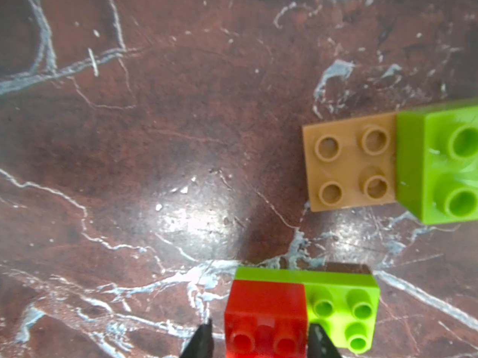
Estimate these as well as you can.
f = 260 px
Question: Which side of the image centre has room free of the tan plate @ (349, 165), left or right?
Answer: left

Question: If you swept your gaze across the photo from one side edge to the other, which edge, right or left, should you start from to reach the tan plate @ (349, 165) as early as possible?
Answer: right

